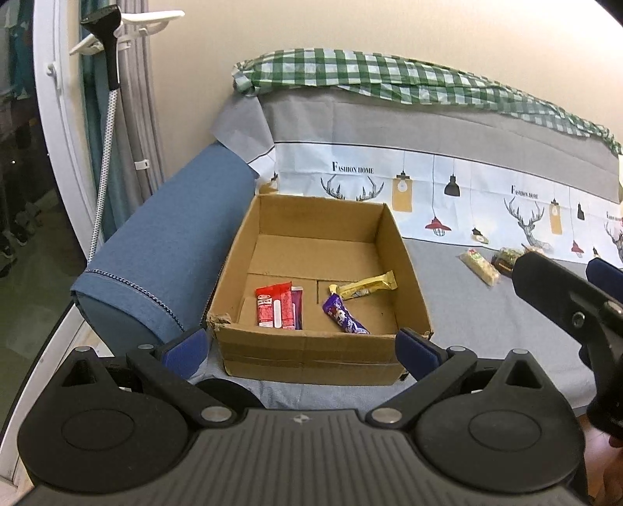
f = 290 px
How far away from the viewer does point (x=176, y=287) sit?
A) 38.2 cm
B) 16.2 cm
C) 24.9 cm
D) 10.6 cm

A

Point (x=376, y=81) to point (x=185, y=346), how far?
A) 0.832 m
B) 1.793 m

A

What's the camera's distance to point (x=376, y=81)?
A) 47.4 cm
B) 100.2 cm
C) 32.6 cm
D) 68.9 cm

D

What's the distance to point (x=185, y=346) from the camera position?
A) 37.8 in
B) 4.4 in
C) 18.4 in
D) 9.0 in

B

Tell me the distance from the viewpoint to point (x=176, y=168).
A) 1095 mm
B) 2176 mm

A

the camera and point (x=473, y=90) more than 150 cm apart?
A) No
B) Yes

A

